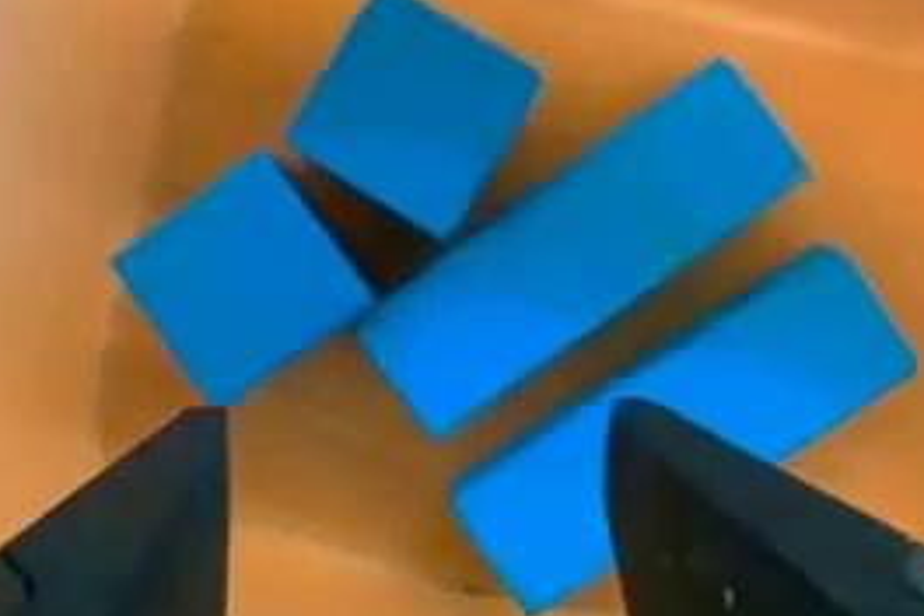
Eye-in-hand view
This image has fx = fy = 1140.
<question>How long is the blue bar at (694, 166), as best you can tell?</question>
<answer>around 7.6 centimetres</answer>
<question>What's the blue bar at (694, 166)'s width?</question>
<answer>around 2.4 centimetres</answer>
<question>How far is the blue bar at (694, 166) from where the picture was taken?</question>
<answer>around 19.1 centimetres</answer>
